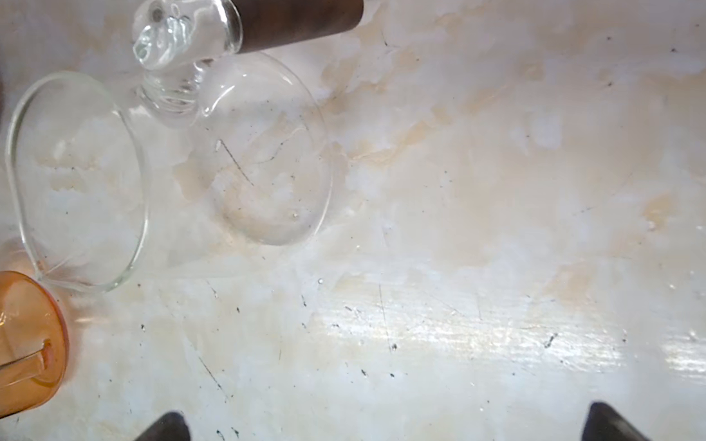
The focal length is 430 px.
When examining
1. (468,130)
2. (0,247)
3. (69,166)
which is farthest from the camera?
(0,247)

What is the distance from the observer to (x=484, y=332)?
220 mm

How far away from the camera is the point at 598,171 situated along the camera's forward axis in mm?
183

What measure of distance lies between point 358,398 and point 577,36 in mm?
213

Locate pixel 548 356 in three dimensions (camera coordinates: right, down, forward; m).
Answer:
(0.095, 0.061, 0.208)

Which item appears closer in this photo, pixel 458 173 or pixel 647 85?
pixel 647 85

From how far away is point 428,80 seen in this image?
0.684 feet

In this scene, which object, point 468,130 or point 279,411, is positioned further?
point 279,411

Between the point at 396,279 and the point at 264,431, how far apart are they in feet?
0.461

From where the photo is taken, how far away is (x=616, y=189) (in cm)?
18.1

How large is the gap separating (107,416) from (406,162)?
1.020ft

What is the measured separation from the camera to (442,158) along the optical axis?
0.697 feet

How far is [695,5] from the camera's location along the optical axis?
15.6 centimetres

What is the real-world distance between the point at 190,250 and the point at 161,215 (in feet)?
0.101

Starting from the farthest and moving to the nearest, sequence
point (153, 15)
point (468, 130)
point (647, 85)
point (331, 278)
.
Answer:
1. point (331, 278)
2. point (468, 130)
3. point (647, 85)
4. point (153, 15)

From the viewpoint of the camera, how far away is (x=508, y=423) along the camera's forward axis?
22.4cm

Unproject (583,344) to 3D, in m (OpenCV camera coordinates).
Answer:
(0.108, 0.054, 0.200)

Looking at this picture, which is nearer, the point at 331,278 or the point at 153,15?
the point at 153,15

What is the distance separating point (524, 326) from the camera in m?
0.210

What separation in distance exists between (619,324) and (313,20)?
183 millimetres

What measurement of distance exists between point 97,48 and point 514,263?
0.982 feet

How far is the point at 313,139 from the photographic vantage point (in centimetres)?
24.2

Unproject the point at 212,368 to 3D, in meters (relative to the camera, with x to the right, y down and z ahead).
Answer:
(-0.093, 0.091, 0.307)
